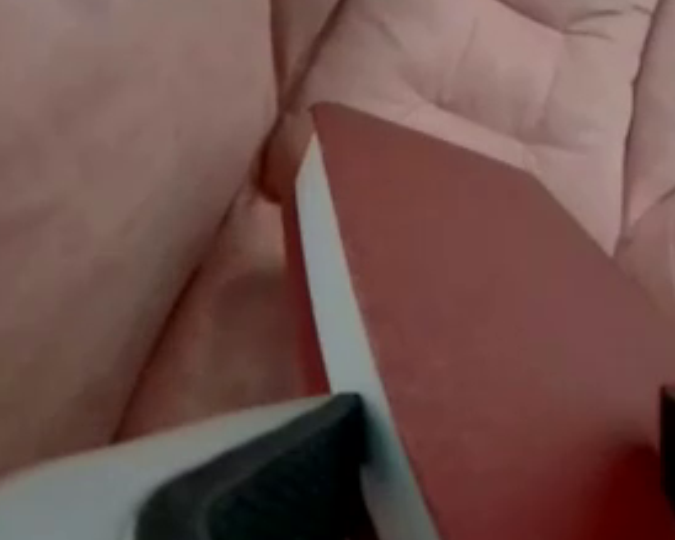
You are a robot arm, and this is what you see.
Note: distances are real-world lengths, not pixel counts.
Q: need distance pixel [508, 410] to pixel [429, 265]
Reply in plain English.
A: Taking depth into account, pixel [508, 410] and pixel [429, 265] are 2 inches apart.
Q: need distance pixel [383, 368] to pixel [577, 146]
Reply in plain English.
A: Taking depth into account, pixel [383, 368] and pixel [577, 146] are 14 inches apart.
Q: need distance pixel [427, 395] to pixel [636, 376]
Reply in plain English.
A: Taking depth into account, pixel [427, 395] and pixel [636, 376] are 3 inches apart.
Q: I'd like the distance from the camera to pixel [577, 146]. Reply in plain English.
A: Along the camera's viewing axis, pixel [577, 146] is 12 inches out.
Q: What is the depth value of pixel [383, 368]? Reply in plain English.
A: Pixel [383, 368] has a depth from the camera of 3 inches.
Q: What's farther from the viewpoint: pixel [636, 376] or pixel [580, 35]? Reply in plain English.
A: Of pixel [636, 376] and pixel [580, 35], the more distant from the viewpoint is pixel [580, 35].
